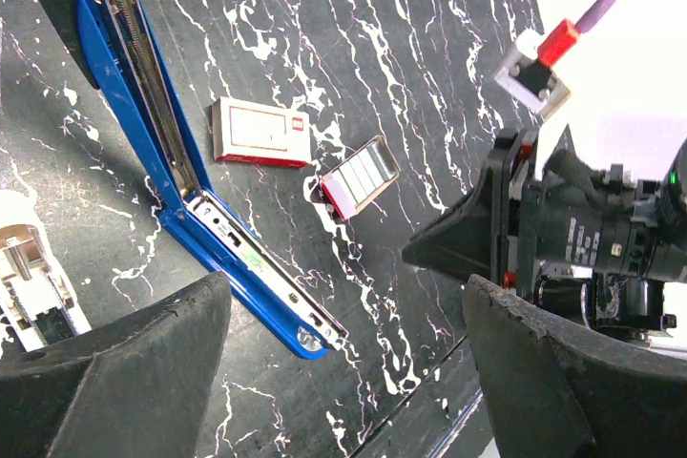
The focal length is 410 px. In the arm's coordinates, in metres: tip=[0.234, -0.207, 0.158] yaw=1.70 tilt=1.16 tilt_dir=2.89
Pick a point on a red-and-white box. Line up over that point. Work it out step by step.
Red-and-white box: pixel (260, 131)
Spot straight below the gripper: (194, 284)
Error right in the image ≈ 0.032 m
Error up in the image ≈ 0.104 m
Image right, in the arm's axes = (cos(yaw), sin(yaw)) = (cos(1.70), sin(1.70)) = (-0.129, 0.992)
Image up, in the arm's axes = (-sin(yaw), cos(yaw)) = (-0.992, -0.129)
Move = error right × image right + error up × image up = 0.032 × (-0.129, 0.992) + 0.104 × (-0.992, -0.129) = (-0.107, 0.018) m
New position = tip + move = (0.234, -0.207) + (-0.107, 0.018) = (0.127, -0.189) m
Length of the move = √((-0.107)² + 0.018²) = 0.109 m
Already lined up (within 0.02 m)? 0.109 ≥ 0.02, so no
